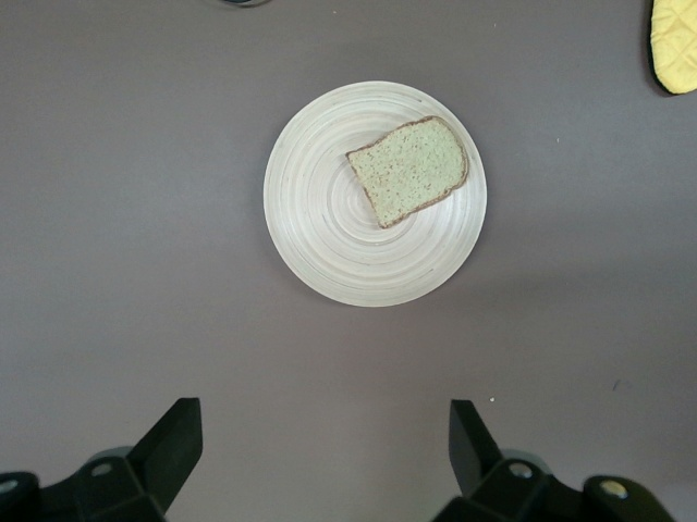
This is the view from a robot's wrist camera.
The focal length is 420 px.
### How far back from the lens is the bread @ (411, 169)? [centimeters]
Roughly 57 cm

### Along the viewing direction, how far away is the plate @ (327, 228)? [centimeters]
Roughly 60 cm

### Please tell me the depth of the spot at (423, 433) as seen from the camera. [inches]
Roughly 26 in

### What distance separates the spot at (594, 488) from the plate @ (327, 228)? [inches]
Roughly 21 in

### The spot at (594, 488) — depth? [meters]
Roughly 0.10 m

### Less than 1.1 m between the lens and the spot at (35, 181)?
Yes

